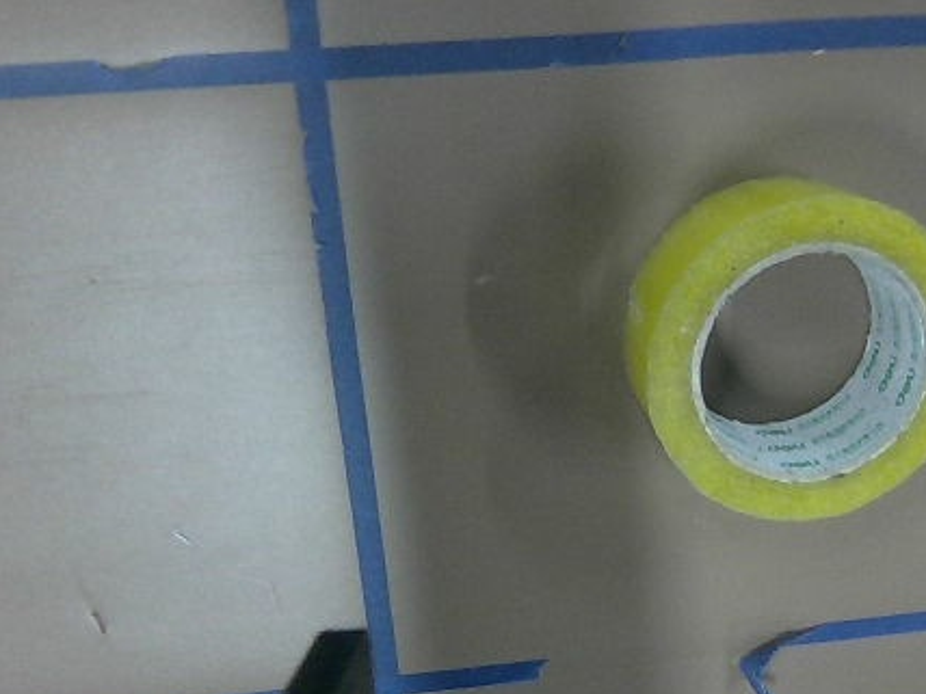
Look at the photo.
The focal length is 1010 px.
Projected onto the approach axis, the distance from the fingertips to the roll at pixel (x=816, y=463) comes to 7.6 in.
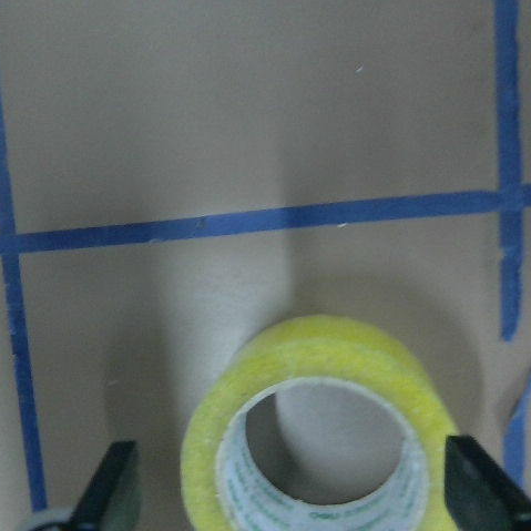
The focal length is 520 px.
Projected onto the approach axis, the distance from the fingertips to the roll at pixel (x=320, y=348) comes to 1.4 in.
